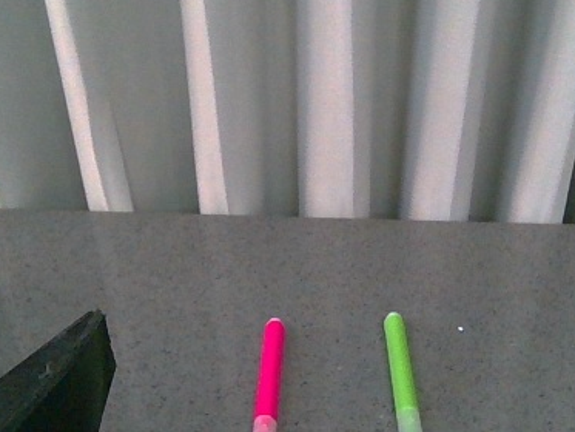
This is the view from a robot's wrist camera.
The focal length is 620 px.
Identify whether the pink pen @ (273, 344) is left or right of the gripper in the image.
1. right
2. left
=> 2
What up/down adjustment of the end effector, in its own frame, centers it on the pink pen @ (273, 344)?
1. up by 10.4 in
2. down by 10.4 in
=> 2
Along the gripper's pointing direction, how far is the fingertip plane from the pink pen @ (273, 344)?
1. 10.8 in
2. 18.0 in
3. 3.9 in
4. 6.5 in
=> 1
